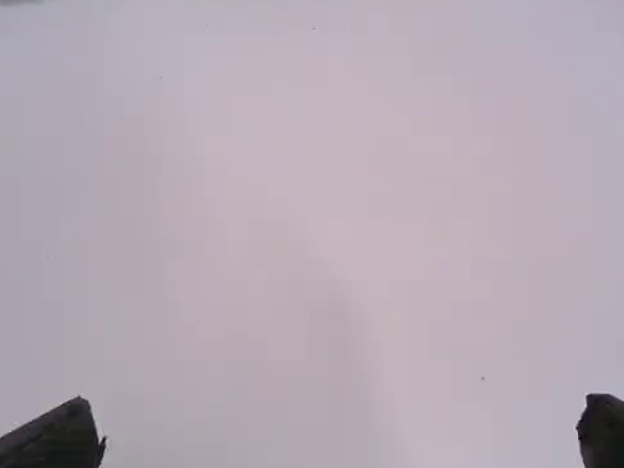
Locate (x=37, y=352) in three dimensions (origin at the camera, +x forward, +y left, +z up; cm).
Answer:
(18.0, 9.7, -4.2)

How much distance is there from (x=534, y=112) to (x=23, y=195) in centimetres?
28.2

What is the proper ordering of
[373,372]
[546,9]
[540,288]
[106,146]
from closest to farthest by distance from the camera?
[373,372] → [540,288] → [106,146] → [546,9]

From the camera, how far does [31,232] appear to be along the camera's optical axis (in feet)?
0.703

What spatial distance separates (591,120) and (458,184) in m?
0.119

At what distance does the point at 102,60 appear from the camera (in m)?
0.303

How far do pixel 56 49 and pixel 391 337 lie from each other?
0.862 feet

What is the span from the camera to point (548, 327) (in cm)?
20.2

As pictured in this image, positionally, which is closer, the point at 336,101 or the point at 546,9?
the point at 336,101

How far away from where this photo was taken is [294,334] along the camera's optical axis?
191 millimetres

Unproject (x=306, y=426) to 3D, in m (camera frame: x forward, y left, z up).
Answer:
(0.169, 0.002, -0.066)

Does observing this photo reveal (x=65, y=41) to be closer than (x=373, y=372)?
No

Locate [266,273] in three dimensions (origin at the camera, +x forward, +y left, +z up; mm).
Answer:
(209, 19, -17)

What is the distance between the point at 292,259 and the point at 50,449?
0.140 meters

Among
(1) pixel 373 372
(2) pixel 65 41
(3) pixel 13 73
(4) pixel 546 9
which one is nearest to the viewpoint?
(1) pixel 373 372

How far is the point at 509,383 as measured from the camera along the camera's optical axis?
0.604 feet

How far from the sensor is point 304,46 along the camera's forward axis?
0.331 m

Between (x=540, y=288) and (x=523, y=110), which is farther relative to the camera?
(x=523, y=110)

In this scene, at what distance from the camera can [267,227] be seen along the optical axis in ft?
0.740

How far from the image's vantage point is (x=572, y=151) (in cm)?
28.1

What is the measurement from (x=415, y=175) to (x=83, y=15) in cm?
24.5

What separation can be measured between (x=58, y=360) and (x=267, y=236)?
9.3cm

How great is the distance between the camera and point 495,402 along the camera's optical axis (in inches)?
7.03
